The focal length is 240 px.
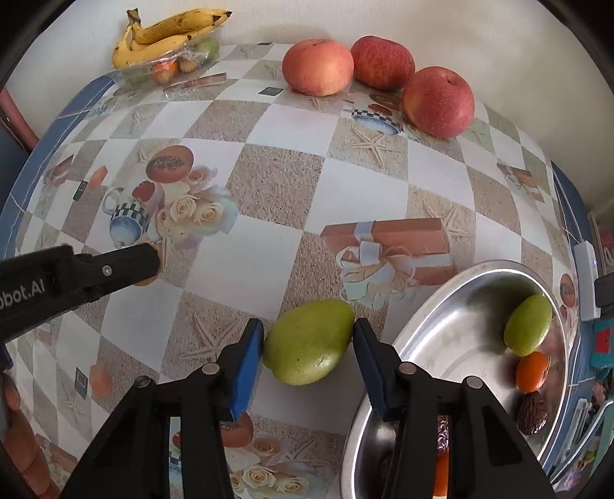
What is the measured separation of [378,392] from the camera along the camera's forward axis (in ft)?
0.244

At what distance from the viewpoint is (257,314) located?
141 mm

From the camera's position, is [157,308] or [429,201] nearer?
[157,308]

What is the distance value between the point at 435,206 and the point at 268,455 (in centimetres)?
21.3

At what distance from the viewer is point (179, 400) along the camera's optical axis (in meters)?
0.064

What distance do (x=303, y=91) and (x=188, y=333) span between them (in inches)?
9.34

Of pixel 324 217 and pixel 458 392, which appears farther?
pixel 324 217

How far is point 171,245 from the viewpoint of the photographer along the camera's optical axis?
15.0 cm

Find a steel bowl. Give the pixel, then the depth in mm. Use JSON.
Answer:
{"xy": [453, 307], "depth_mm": 130}

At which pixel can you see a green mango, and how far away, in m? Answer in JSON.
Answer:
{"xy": [309, 341], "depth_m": 0.107}

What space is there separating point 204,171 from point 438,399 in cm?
20.3

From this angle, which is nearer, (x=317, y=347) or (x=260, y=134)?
(x=317, y=347)

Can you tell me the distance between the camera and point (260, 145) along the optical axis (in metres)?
0.171

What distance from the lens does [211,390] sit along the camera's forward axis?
2.67 inches

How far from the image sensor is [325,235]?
154mm

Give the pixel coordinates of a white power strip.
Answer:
(586, 284)

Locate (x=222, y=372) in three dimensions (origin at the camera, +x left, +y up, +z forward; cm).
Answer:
(3.0, -4.0, 7.6)

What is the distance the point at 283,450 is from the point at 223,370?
9.0 cm

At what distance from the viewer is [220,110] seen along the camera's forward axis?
7.29 inches

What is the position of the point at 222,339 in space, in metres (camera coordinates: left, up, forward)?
(0.052, -0.047, 0.135)
